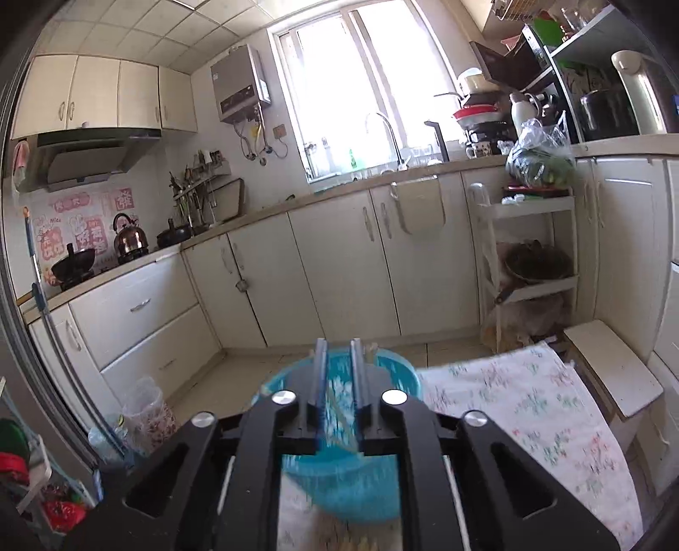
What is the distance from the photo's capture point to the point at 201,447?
0.05m

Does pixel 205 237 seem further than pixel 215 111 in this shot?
No

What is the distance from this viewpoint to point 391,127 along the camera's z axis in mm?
1358

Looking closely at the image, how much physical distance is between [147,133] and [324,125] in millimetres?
1172

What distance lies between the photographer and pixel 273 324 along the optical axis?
1.36 metres

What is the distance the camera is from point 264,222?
116.3 cm

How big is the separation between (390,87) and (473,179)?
0.97 meters

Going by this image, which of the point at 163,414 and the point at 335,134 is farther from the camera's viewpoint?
the point at 335,134

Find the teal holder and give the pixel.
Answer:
(340,424)

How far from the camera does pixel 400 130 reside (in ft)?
4.54

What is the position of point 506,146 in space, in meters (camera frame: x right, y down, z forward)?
(0.740, -0.610, 0.863)

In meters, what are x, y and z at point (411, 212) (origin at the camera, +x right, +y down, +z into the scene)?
(0.252, -0.254, 0.878)

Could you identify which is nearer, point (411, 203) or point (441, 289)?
point (411, 203)

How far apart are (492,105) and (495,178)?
0.50 metres

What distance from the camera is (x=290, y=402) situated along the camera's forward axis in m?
0.07

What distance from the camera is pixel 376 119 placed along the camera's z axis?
1391mm

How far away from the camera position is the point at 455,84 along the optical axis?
1.18 meters

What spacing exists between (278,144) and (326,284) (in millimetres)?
1054
